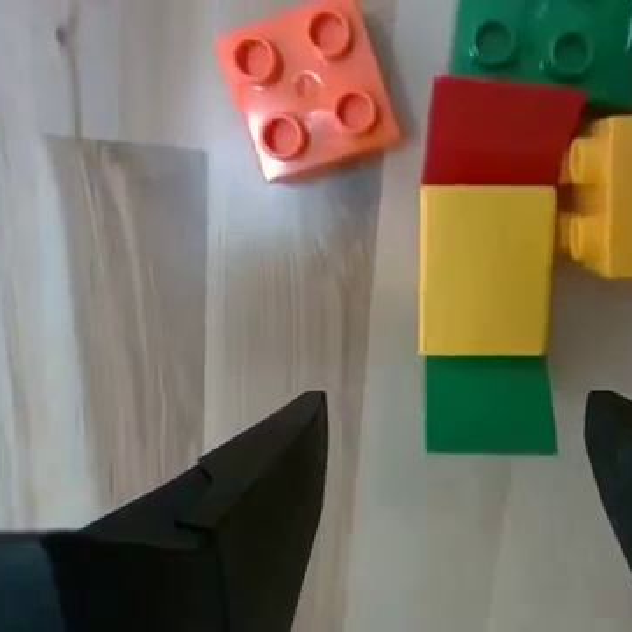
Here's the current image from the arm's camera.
wrist image vertical delta from the gripper's centerline to the small orange brick at x=299, y=64: up: 65 mm
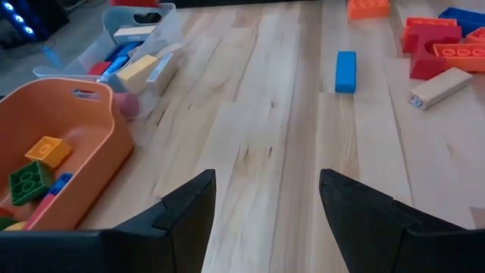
wrist image vertical delta from the gripper's centerline to the small red block at x=103, y=65: up: 32 mm
